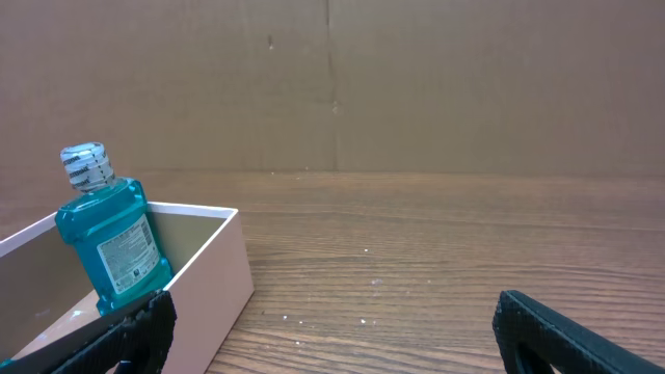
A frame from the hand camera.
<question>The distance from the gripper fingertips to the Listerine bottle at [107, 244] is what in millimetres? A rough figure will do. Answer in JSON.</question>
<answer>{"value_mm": 278}</answer>
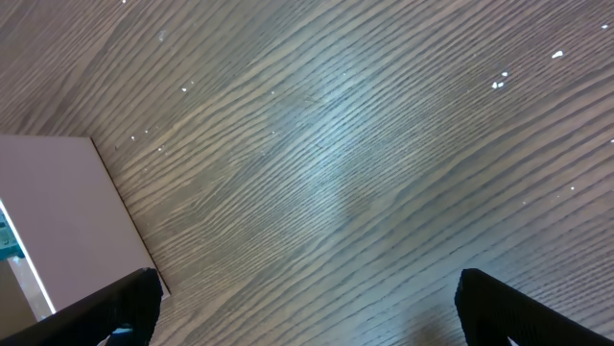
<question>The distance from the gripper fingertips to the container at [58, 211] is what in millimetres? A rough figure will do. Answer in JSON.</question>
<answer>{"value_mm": 258}</answer>
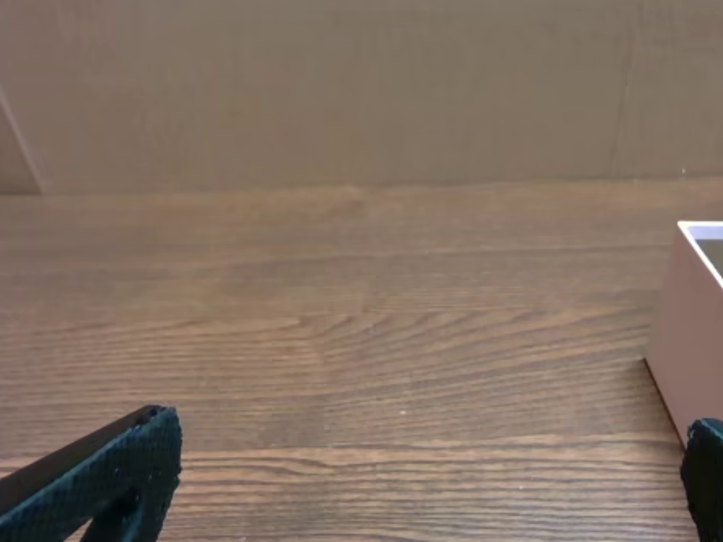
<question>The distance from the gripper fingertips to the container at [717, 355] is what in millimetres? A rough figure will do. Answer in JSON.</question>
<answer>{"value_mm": 211}</answer>
